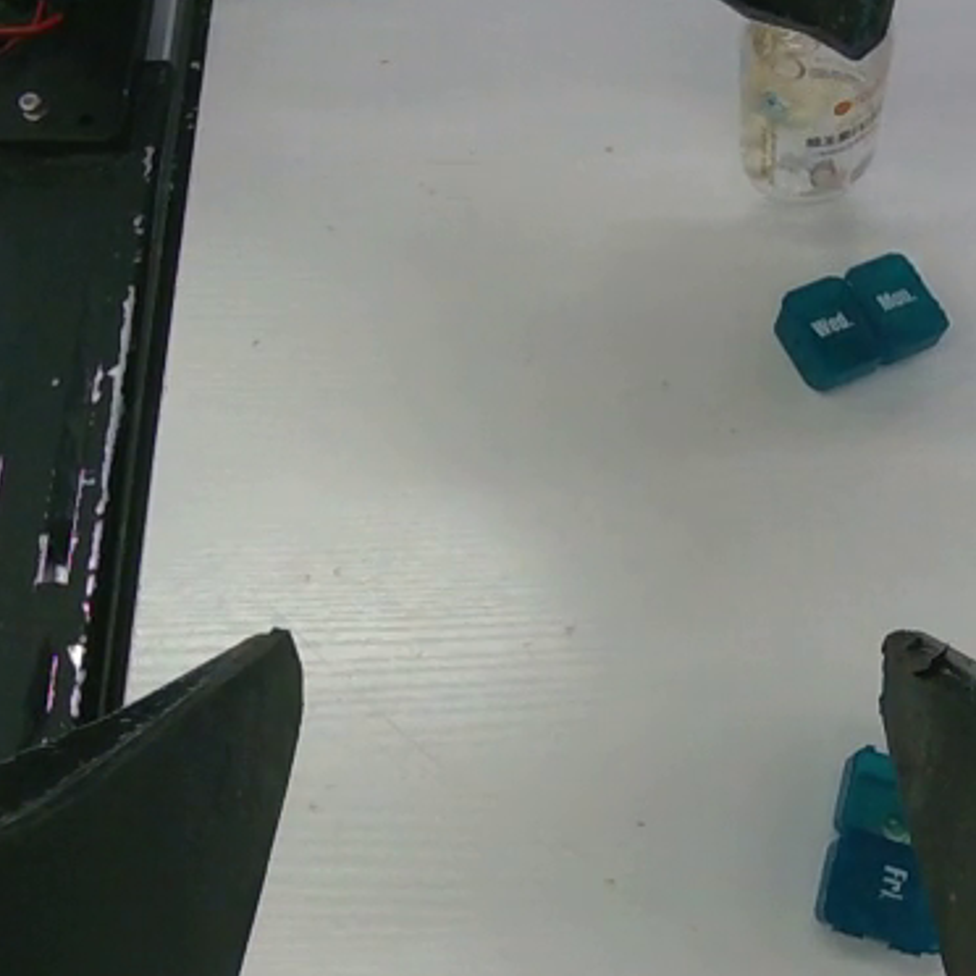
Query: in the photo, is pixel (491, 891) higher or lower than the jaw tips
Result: lower
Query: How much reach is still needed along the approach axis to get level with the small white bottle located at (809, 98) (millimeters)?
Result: 244
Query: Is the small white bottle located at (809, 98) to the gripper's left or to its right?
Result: right
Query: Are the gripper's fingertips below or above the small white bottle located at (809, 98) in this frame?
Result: below
